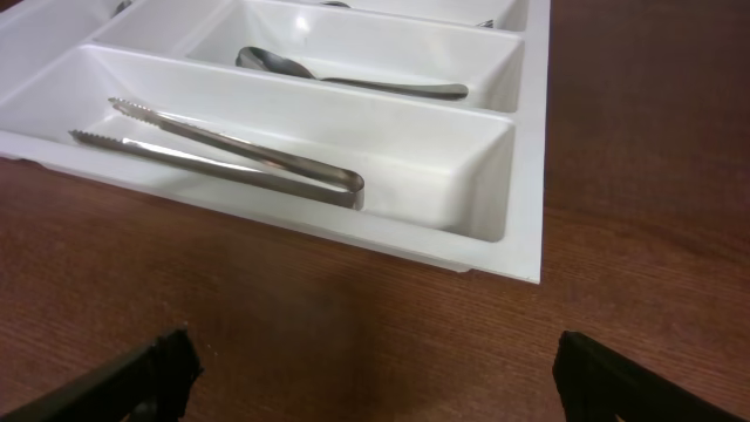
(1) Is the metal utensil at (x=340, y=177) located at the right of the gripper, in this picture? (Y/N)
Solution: N
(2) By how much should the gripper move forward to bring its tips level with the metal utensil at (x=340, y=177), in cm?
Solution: Approximately 17.6 cm.
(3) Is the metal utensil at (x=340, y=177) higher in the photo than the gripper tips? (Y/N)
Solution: Y.
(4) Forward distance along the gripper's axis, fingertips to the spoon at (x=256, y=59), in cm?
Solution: It's 26.3 cm.
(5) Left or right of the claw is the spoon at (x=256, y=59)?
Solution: Confirmed: left.
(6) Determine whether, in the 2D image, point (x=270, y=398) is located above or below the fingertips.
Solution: In the 2D image, point (x=270, y=398) is below the fingertips.
